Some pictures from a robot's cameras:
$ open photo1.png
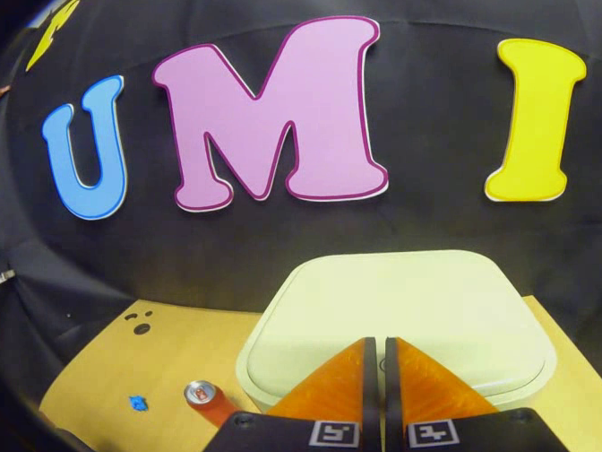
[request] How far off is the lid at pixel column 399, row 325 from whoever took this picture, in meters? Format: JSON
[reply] {"answer_m": 0.180}
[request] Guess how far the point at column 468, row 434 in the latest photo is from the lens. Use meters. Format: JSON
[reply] {"answer_m": 0.051}
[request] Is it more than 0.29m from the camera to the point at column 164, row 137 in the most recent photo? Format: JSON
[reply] {"answer": true}
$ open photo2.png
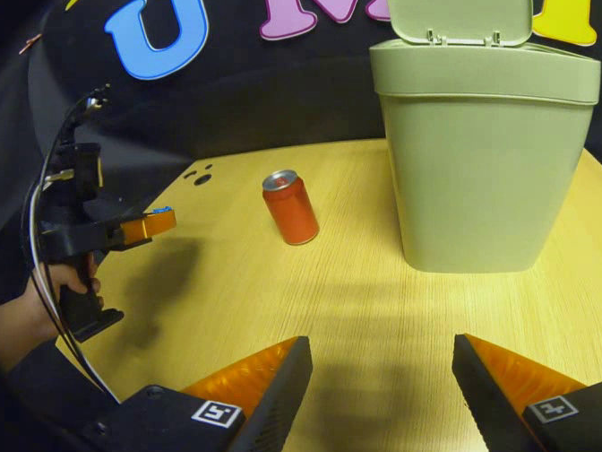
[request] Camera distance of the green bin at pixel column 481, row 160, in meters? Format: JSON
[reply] {"answer_m": 0.191}
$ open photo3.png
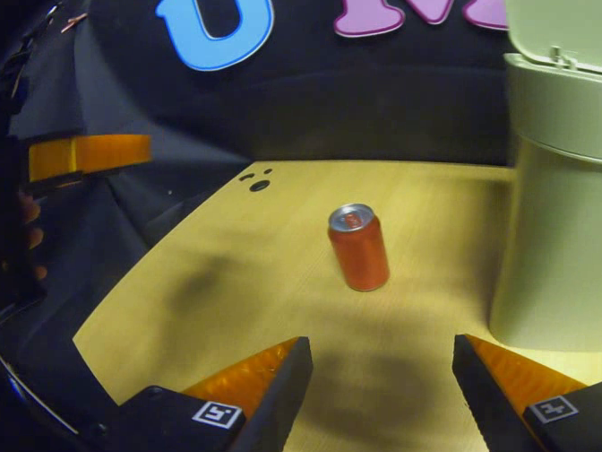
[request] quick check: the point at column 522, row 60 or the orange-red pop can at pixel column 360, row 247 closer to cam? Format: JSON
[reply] {"answer": "point at column 522, row 60"}
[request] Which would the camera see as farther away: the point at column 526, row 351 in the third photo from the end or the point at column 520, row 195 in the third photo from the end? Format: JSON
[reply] {"answer": "point at column 520, row 195 in the third photo from the end"}
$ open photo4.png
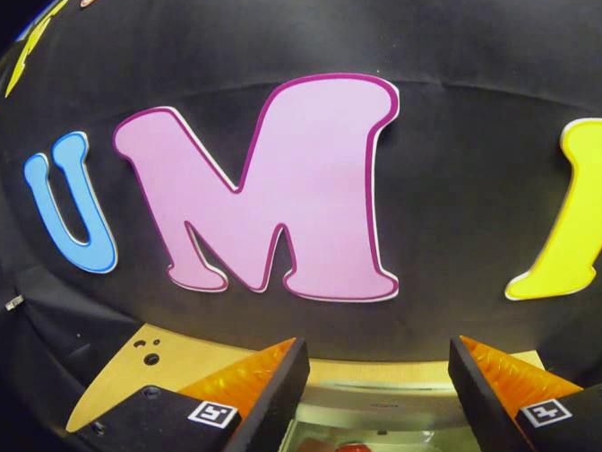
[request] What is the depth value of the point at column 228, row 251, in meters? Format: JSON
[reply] {"answer_m": 0.364}
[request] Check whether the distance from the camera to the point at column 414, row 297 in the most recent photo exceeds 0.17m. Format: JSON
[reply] {"answer": true}
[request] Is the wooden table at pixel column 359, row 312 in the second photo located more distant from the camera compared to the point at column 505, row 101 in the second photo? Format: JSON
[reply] {"answer": true}
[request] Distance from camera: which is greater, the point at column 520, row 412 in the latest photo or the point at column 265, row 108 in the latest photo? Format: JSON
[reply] {"answer": "point at column 265, row 108 in the latest photo"}
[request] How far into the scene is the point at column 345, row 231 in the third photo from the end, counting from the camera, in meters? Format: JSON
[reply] {"answer_m": 0.429}
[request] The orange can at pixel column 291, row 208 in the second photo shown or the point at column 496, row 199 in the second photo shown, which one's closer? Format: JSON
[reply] {"answer": "point at column 496, row 199 in the second photo shown"}
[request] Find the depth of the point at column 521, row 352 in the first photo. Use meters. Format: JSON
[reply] {"answer_m": 0.119}
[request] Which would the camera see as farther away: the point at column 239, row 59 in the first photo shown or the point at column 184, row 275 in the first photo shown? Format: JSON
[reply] {"answer": "point at column 184, row 275 in the first photo shown"}
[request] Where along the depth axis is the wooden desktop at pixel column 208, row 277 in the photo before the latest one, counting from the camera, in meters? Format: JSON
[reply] {"answer_m": 0.482}
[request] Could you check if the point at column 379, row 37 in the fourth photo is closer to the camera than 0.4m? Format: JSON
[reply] {"answer": true}
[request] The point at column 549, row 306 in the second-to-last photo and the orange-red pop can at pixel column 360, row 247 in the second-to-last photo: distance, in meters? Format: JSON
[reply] {"answer_m": 0.202}
